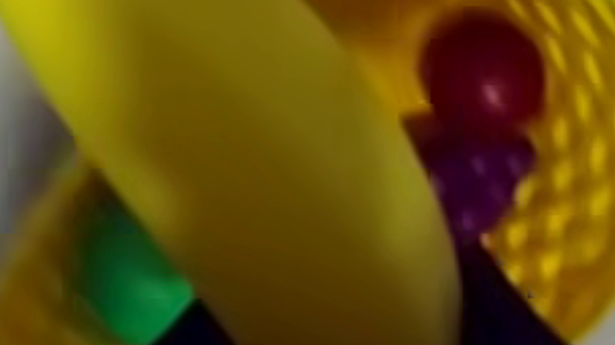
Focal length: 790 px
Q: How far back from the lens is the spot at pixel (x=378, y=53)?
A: 30.5 cm
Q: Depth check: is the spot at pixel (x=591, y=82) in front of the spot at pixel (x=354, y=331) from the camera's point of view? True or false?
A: False
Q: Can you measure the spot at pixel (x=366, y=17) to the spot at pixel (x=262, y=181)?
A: 22.3 cm
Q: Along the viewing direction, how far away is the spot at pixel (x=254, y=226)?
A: 8.8 cm
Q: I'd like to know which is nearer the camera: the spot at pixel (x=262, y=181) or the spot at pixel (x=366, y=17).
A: The spot at pixel (x=262, y=181)
